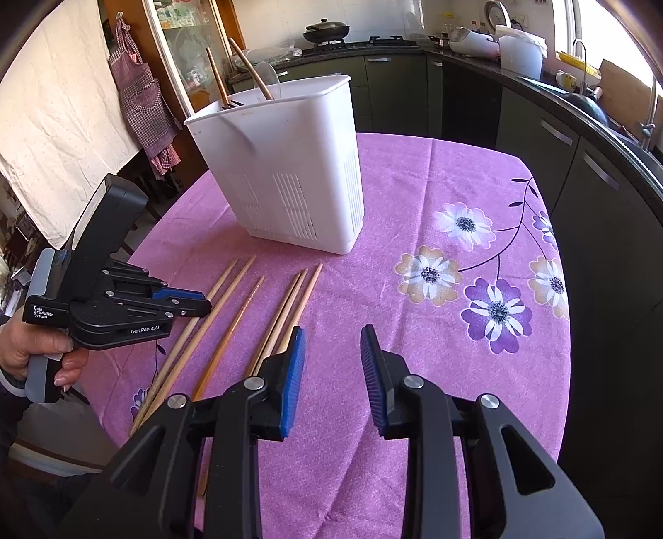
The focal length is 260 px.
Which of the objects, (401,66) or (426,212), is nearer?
(426,212)

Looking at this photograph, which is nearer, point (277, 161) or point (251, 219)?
point (277, 161)

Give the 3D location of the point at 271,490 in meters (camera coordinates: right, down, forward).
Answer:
(-0.043, 0.161, 0.135)

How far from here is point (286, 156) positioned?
0.561 feet

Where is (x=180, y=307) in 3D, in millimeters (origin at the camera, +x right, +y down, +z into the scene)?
(-130, 29, 195)

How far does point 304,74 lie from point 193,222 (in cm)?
148.9

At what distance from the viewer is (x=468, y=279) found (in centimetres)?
21.1

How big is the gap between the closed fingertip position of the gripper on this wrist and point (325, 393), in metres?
0.073

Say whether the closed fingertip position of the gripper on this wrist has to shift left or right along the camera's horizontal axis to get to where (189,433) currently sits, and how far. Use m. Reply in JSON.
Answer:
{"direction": "left", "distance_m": 0.042}

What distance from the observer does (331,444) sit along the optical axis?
15.3 cm

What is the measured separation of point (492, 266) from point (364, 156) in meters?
0.254

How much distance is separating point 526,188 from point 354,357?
33.2 cm

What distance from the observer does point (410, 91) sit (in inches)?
51.90

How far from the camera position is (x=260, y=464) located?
0.149m

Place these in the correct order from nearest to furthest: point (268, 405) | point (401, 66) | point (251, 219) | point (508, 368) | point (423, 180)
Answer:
point (268, 405) < point (508, 368) < point (251, 219) < point (423, 180) < point (401, 66)

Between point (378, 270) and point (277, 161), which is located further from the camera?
point (378, 270)

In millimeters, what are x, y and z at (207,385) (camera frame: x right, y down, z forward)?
(-109, 100, 195)

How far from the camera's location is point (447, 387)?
0.162m

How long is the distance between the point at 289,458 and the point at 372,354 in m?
0.123

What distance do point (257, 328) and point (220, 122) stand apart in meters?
0.179

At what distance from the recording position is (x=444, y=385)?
163 mm

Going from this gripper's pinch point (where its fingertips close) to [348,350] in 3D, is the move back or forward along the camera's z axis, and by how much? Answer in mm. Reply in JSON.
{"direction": "forward", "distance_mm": 67}

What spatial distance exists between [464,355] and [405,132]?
6.014ft

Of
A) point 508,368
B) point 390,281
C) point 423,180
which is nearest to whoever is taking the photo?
point 508,368

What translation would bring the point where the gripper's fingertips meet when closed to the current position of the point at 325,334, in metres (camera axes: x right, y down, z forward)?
(-0.005, 0.014, 0.079)

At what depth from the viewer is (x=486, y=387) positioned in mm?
153

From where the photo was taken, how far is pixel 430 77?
1151 millimetres
